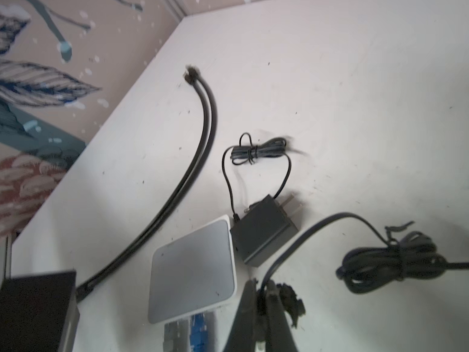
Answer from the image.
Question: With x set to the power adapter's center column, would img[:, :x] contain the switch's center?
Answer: yes

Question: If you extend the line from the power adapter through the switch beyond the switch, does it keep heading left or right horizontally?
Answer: left

